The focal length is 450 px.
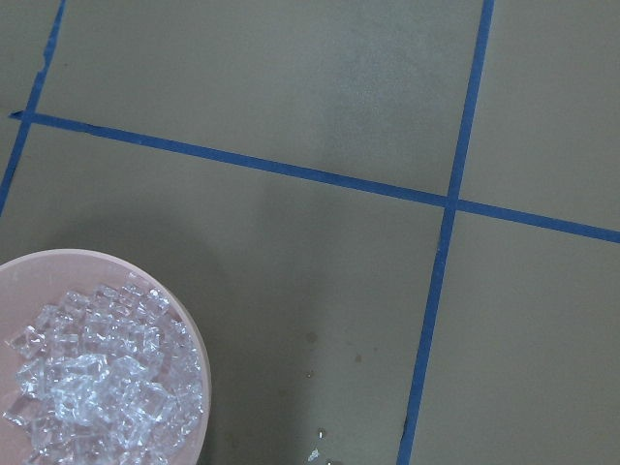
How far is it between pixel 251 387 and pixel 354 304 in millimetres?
113

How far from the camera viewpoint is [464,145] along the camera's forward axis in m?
0.41

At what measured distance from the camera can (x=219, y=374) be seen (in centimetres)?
38.6

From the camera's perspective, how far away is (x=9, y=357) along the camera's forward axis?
0.36m

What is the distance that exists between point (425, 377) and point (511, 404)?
74 millimetres

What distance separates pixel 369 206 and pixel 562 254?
17.3cm

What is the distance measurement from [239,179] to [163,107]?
0.336 ft

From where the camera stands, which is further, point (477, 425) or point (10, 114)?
point (10, 114)

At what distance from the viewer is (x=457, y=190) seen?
403 millimetres

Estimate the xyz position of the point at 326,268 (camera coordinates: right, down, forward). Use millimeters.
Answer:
(14, 33, 396)

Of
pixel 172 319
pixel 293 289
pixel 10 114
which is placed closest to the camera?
pixel 172 319

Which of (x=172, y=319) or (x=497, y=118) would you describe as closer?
(x=172, y=319)

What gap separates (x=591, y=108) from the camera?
410 mm

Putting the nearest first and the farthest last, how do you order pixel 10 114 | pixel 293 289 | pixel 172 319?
pixel 172 319 → pixel 293 289 → pixel 10 114

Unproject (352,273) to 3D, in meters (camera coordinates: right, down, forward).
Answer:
(0.036, 0.038, 0.395)

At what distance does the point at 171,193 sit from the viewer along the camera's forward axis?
41.0 centimetres

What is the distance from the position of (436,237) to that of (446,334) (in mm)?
84

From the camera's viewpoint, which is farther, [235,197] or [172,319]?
[235,197]

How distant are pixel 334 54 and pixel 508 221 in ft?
0.73

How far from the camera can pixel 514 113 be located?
412mm

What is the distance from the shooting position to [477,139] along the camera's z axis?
40.9 centimetres

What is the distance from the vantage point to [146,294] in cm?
35.7

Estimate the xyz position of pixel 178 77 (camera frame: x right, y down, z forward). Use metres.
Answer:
(-0.126, -0.147, 0.426)
